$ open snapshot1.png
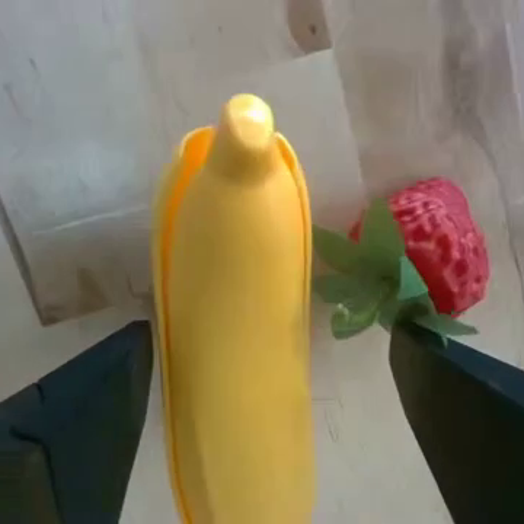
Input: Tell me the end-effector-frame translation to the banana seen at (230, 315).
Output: 0.012 meters to the left, 0.016 meters up, 0.018 meters back
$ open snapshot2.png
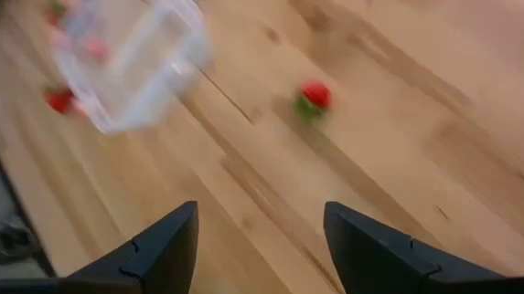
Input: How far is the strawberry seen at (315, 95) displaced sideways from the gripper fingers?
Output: 0.058 meters to the right
